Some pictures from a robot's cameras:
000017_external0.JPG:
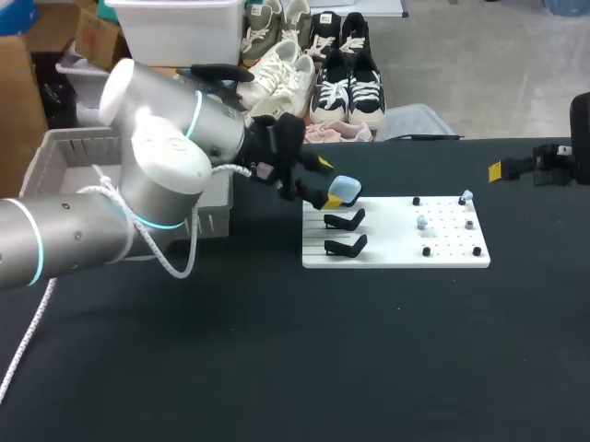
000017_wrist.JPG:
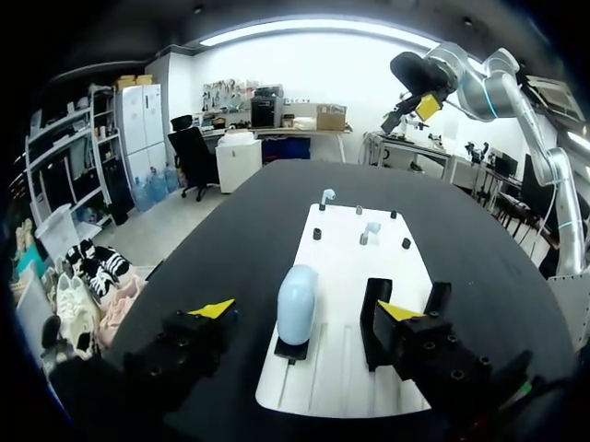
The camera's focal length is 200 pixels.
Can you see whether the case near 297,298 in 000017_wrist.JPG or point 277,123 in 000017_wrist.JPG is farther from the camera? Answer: Point 277,123 in 000017_wrist.JPG.
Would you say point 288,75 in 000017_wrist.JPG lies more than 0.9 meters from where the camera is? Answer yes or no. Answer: Yes.
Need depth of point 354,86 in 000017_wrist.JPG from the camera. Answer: 2.24 meters.
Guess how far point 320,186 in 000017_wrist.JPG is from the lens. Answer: 0.43 meters.
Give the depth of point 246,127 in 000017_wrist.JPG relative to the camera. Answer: 2.53 meters.
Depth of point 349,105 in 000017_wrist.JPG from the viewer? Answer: 2.40 meters.
